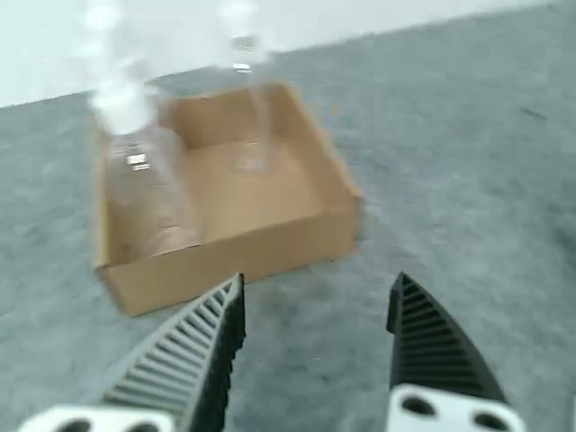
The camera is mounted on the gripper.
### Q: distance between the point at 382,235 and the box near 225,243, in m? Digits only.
0.104

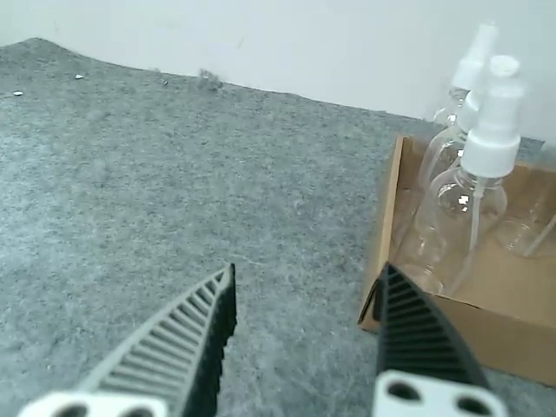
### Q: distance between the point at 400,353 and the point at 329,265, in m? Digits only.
0.222

